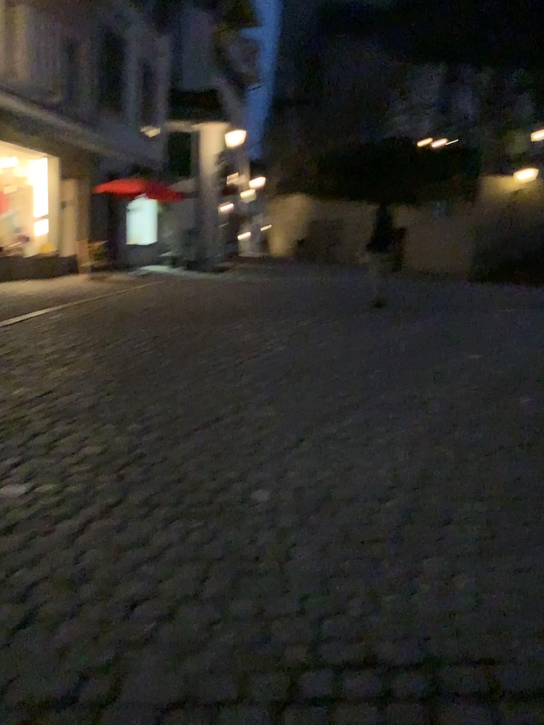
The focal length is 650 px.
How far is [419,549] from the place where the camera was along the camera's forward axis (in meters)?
2.52

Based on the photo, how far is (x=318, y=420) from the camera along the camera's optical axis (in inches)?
162

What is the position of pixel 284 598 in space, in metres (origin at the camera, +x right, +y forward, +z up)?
(0.04, 2.21, -0.80)

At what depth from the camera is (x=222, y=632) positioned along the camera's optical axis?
2.05m

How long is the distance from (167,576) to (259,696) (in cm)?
70

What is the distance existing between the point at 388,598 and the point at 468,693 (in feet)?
1.53

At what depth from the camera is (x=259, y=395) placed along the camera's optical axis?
471 cm

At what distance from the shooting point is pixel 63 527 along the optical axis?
2.75 meters

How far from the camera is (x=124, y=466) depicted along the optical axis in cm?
341

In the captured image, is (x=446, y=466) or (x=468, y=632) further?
(x=446, y=466)

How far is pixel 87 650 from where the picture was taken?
1.97m

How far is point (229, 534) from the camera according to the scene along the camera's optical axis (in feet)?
8.76

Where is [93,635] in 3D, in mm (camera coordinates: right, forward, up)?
(-557, 2043, -854)

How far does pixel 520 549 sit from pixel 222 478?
1411mm

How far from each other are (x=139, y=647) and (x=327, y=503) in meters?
1.17

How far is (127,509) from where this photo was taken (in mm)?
2911

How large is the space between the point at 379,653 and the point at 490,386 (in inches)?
131

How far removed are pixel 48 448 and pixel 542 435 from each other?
112 inches

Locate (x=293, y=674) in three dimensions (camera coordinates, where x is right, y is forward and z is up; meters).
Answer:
(0.06, 1.85, -0.89)
